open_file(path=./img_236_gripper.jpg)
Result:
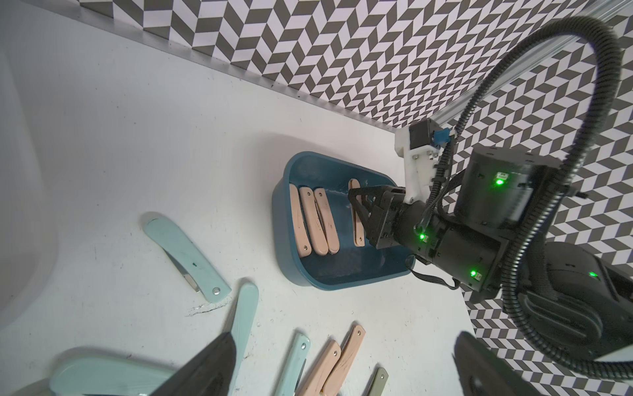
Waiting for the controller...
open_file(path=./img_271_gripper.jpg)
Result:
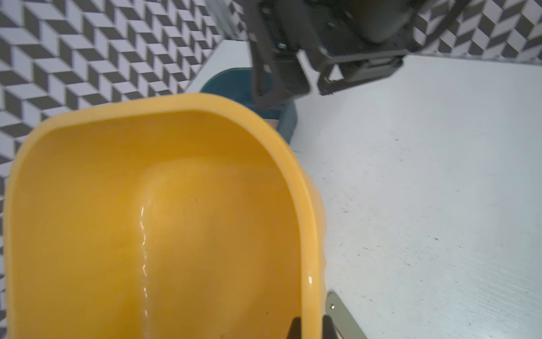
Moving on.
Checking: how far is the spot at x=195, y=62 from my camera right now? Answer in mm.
588
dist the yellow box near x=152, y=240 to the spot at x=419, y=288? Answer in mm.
254
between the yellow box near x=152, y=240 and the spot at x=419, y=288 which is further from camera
spot at x=419, y=288
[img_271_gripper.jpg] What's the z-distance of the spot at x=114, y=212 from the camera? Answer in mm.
156
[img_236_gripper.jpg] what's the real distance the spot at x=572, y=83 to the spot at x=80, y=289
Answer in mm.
867
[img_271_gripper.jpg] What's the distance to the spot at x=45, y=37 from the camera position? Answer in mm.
397
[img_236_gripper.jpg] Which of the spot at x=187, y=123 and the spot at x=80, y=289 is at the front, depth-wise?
spot at x=80, y=289
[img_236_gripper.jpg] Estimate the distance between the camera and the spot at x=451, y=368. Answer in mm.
480
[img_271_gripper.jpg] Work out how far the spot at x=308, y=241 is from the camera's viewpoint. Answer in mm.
69
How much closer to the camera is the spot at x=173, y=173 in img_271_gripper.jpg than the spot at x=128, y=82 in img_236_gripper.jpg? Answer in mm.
78
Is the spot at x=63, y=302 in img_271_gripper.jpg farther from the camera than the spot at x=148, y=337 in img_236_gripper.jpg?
No.
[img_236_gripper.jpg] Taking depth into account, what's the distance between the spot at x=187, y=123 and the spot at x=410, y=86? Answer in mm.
477
